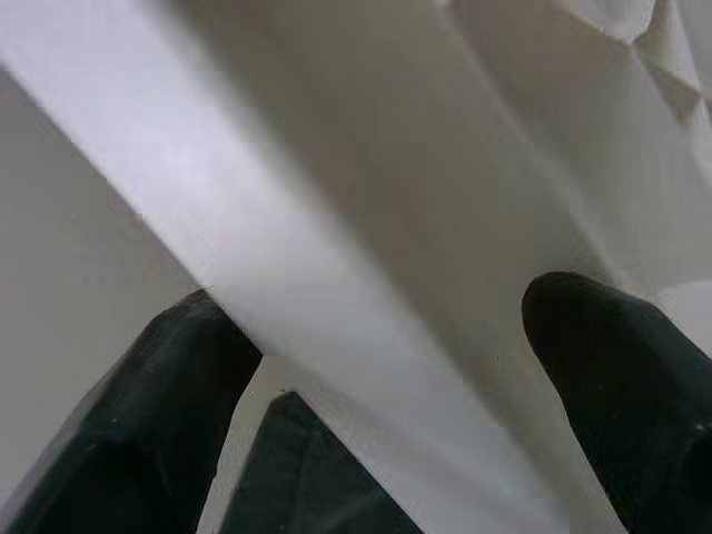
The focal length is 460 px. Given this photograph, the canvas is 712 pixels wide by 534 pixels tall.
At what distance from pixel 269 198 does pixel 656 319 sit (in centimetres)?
6.1

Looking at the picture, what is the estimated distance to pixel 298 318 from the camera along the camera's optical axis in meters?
0.069

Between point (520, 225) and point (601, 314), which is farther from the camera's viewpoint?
point (520, 225)

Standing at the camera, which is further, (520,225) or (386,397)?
(520,225)

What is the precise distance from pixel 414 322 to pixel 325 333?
14 millimetres

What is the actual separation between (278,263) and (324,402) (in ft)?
0.093

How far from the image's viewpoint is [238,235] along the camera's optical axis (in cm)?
6.4

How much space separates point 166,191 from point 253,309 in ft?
0.071

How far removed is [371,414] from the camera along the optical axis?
0.075m

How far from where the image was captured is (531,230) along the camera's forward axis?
0.103 meters

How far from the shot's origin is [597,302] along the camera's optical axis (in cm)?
7.6

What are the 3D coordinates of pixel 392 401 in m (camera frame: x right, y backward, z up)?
(0.005, -0.072, -0.021)

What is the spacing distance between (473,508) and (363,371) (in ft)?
0.117

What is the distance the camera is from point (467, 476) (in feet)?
0.255

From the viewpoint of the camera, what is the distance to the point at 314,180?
0.199ft

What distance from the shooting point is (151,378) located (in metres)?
0.061

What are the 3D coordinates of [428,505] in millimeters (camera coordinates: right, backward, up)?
(13, -86, -46)

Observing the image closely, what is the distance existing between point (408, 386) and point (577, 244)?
0.216 feet

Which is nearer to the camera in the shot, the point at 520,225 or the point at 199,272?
the point at 199,272

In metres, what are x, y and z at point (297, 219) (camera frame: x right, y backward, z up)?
(-0.008, -0.061, 0.006)

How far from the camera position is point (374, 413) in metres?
0.075
